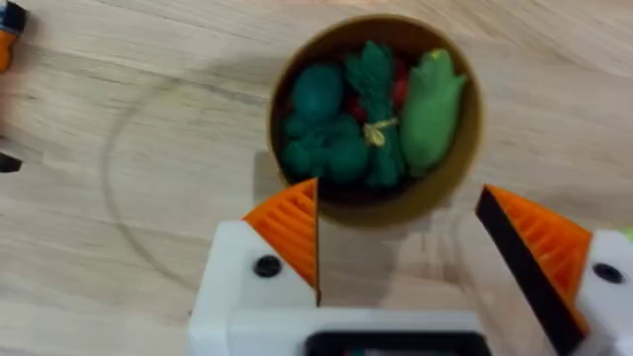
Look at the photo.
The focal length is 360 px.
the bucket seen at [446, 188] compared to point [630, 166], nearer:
the bucket seen at [446, 188]
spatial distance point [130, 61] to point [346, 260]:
26.2cm
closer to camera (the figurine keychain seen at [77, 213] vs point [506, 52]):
figurine keychain not visible
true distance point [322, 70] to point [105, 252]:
26.1cm
